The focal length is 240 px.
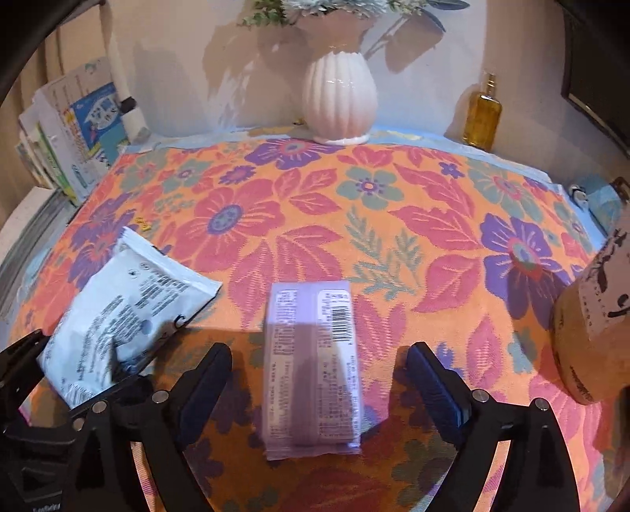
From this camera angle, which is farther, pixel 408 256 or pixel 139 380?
pixel 408 256

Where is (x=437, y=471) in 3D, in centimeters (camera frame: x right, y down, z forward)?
(5.6, 9.0, 7.6)

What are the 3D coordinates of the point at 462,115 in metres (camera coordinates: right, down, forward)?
(0.227, -0.258, 0.267)

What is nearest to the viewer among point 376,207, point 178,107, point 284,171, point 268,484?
point 268,484

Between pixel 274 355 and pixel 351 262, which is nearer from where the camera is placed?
pixel 274 355

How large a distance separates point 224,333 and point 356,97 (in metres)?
0.25

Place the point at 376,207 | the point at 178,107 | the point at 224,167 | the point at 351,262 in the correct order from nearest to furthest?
1. the point at 351,262
2. the point at 376,207
3. the point at 224,167
4. the point at 178,107

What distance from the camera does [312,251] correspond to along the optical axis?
158 millimetres

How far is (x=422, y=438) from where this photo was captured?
0.09 metres

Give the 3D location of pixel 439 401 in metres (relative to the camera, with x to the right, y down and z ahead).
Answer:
(0.045, 0.046, 0.074)

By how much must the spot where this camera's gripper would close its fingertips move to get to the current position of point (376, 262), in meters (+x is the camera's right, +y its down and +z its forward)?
(0.036, -0.047, 0.020)

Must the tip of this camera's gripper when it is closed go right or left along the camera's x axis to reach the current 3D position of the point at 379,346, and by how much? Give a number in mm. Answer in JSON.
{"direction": "right", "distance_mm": 30}

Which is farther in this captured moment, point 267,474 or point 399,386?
point 399,386

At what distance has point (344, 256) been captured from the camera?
15.4 cm

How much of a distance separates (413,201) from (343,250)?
0.275 feet

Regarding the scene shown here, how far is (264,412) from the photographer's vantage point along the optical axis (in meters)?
0.09

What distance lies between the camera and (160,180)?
0.822 feet

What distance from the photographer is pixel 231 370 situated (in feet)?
0.38

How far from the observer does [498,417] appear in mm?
52

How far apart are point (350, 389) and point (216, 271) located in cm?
11.4

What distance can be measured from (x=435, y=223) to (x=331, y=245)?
8.5cm

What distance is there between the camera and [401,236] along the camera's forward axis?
0.16 metres

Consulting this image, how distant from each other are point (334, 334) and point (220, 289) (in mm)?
82

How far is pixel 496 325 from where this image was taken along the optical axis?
11.5cm

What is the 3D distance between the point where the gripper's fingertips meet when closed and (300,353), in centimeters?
3.3

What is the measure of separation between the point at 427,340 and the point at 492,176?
225 millimetres

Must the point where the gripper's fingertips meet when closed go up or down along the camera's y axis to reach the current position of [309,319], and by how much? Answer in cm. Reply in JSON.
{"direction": "up", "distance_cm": 1.9}
